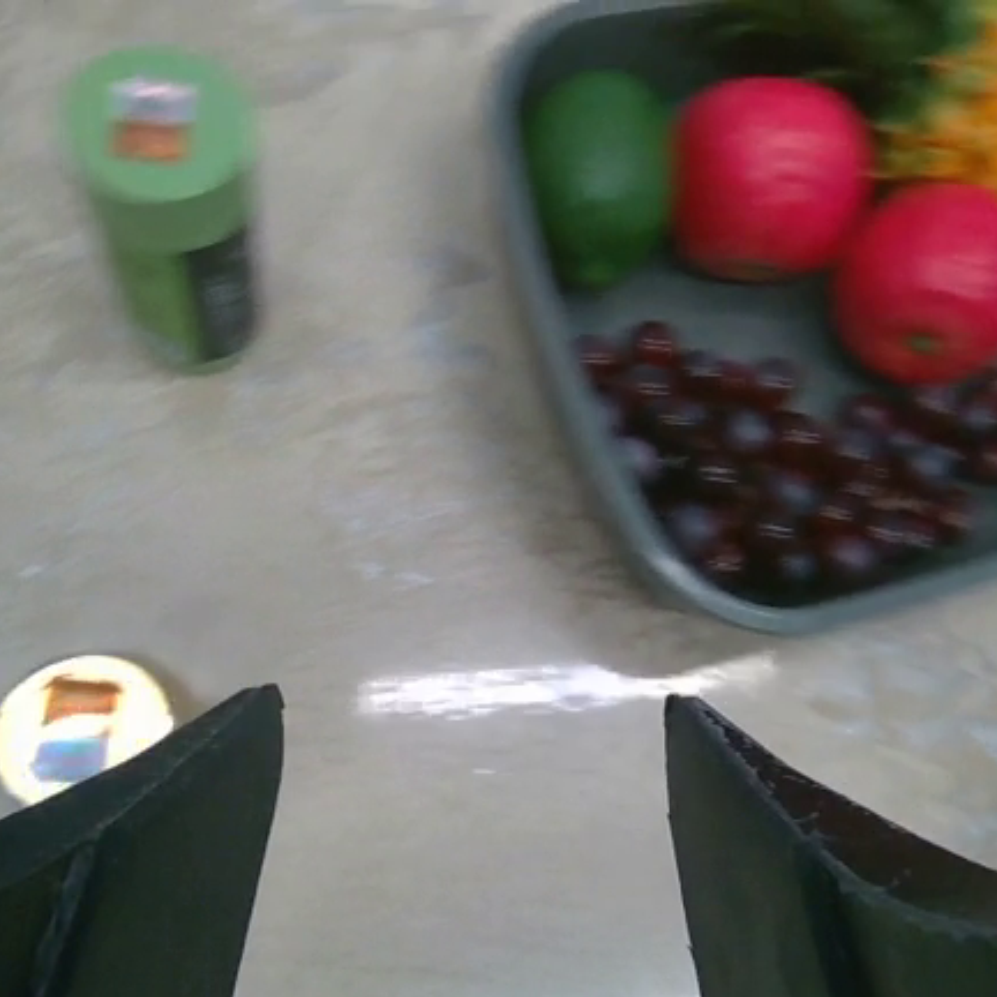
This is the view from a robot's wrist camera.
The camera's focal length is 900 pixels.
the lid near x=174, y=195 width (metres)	0.048
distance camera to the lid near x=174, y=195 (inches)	9.5
